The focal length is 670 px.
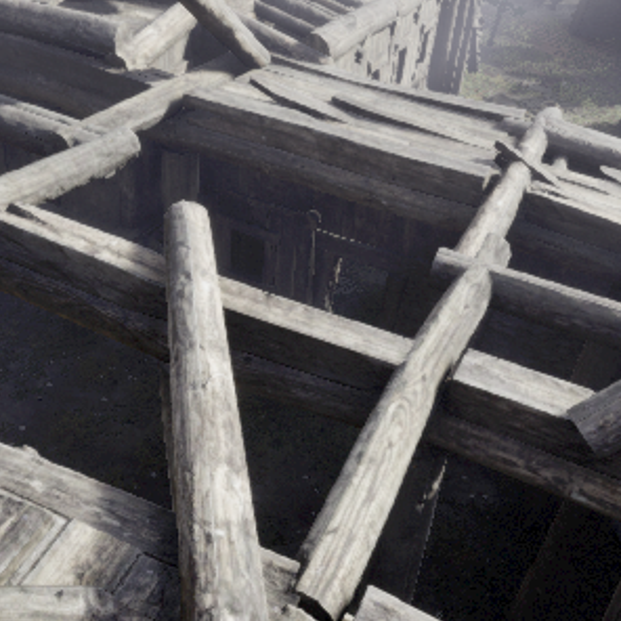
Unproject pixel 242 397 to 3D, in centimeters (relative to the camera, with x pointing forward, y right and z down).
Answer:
(1256, -126, 170)

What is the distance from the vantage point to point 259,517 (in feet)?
34.7

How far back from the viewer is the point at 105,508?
3951 millimetres

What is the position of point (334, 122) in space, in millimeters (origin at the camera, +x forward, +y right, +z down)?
(9796, 364, -2574)

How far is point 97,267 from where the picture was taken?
6.25 metres

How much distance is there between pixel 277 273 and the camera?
1387 centimetres

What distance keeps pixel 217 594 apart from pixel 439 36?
22.9 metres

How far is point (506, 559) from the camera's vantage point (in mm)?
10542

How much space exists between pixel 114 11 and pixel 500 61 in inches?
1095

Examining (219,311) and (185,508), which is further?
(219,311)

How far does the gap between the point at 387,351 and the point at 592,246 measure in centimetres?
416

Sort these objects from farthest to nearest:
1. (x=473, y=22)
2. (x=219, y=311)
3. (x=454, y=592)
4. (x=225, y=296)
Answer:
(x=473, y=22) → (x=454, y=592) → (x=225, y=296) → (x=219, y=311)

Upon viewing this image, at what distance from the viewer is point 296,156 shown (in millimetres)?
9456

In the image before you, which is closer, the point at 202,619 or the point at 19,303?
the point at 202,619

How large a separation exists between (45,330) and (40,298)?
7304 millimetres

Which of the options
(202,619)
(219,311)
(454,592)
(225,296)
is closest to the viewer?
(202,619)

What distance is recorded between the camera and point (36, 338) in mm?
13415

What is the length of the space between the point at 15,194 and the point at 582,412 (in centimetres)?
577

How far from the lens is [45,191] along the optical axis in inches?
292

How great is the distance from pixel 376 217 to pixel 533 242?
4263 mm

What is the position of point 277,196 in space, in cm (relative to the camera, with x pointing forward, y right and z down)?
(1304, -58, -208)

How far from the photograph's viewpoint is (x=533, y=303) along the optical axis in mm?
6490
